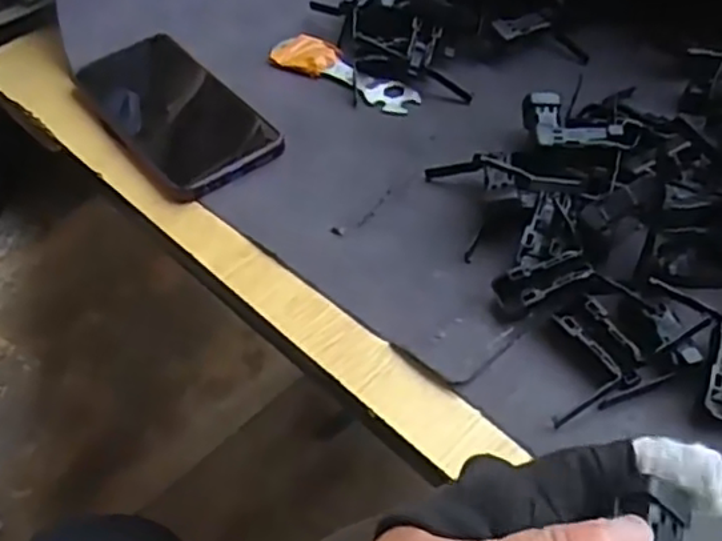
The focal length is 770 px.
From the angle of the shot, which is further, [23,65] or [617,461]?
[23,65]

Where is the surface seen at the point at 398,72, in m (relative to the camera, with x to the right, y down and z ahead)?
(0.025, -0.131, 0.512)

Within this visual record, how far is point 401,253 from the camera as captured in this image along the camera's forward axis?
0.42 meters

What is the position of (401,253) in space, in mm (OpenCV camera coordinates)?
(22, -9, 418)

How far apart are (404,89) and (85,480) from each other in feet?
1.72

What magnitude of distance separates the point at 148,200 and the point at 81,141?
7.8 cm

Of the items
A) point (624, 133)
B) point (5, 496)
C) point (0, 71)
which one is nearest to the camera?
point (624, 133)

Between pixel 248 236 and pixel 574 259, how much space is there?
177 mm

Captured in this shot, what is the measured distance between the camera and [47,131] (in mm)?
510

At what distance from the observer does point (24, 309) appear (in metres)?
0.63

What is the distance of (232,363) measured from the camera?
85.4 centimetres

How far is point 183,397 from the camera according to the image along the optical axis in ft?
2.70

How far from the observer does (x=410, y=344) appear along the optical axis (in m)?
0.37

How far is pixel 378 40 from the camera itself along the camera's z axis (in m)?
0.52

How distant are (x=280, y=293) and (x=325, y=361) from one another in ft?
0.17

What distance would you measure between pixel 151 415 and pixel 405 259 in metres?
0.48

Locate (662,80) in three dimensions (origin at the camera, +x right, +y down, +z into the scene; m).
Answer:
(0.193, -0.121, 0.494)

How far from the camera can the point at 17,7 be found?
1.940 ft

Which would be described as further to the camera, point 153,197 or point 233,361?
point 233,361

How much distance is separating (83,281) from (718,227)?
1.606ft

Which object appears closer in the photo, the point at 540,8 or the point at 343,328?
the point at 343,328

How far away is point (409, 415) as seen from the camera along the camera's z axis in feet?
1.16

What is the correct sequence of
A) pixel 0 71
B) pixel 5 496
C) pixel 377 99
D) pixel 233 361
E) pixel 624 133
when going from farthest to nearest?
pixel 233 361, pixel 5 496, pixel 0 71, pixel 377 99, pixel 624 133
